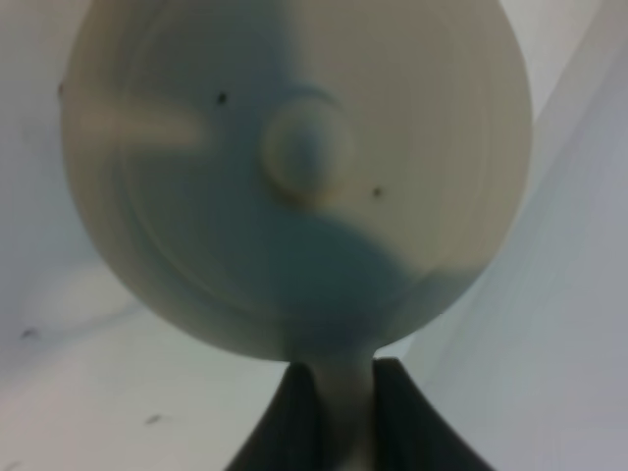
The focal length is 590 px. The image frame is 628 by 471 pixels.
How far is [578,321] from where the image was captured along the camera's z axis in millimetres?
375

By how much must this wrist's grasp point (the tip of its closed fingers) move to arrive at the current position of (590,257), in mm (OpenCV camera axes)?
(166, -20, 245)

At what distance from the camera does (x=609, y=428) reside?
0.373 m

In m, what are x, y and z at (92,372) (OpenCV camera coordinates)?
(-0.084, 0.051, 0.228)

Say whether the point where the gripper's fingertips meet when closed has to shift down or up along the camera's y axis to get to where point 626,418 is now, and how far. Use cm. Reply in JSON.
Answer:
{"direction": "down", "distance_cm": 7.9}

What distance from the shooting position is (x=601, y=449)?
37.9 cm

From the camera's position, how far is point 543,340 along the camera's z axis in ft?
1.284

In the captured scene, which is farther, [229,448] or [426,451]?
[229,448]

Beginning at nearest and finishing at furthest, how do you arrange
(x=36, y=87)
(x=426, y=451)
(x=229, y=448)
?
(x=426, y=451) < (x=36, y=87) < (x=229, y=448)

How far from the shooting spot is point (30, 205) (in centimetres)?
16.8

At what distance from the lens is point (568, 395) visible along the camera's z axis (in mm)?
387

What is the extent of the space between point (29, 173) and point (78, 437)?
12.8 centimetres

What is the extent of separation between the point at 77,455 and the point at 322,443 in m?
0.183

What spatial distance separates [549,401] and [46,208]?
34.4cm

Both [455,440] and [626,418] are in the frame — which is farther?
[626,418]

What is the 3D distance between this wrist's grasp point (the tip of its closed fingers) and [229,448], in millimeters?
223

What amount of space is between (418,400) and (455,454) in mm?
16

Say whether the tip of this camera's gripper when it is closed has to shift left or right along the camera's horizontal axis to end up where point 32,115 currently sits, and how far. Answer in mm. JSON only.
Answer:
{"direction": "left", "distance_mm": 77}

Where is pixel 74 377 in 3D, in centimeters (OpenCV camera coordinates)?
(-8.9, 5.1, 22.3)

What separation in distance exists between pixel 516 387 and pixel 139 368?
0.270 m

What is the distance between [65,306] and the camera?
7.83 inches

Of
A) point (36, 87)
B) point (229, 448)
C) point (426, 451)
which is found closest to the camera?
point (426, 451)

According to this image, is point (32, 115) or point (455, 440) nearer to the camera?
point (455, 440)

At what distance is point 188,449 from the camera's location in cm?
29.6

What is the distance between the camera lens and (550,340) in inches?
15.28

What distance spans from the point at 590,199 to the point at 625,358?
9.8cm

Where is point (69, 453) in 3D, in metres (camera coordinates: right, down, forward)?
(-0.099, 0.087, 0.243)
